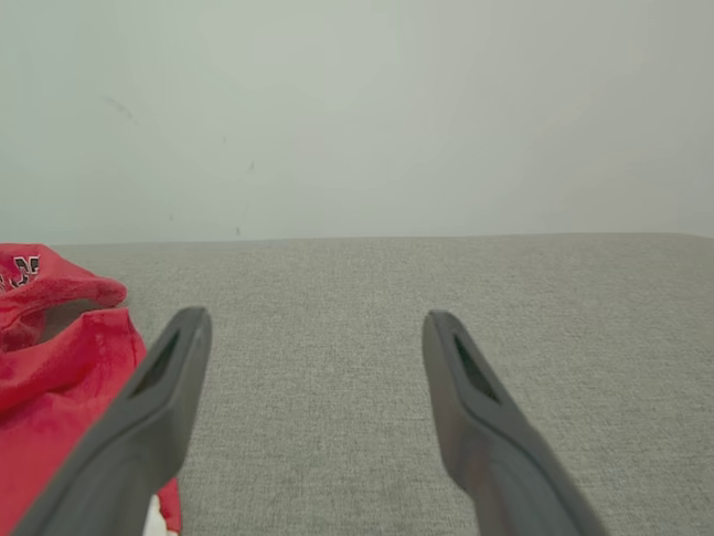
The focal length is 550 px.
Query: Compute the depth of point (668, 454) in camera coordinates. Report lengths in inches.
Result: It's roughly 9.3 inches from the lens.
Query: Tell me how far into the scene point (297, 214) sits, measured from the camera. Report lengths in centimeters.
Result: Roughly 70.5 centimeters.
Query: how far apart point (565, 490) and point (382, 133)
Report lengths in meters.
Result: Just about 0.616 meters.
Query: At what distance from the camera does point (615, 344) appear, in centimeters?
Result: Depth: 30.8 centimeters.
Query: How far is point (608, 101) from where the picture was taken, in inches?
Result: The camera is 25.3 inches from point (608, 101).
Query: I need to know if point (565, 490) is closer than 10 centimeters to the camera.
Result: yep
